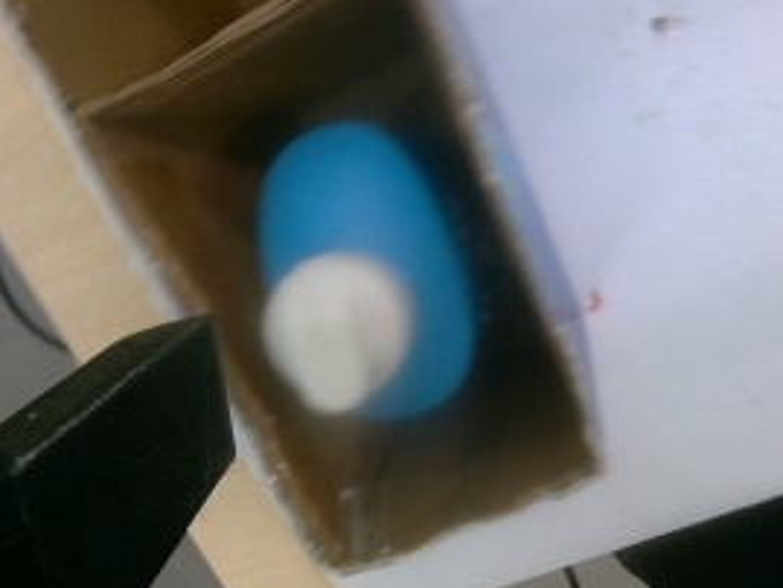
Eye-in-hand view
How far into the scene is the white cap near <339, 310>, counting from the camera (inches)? 5.3 inches
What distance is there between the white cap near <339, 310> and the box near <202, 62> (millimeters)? 84 millimeters
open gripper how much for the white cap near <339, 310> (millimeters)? 34 millimeters
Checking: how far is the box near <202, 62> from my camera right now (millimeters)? 165 millimeters
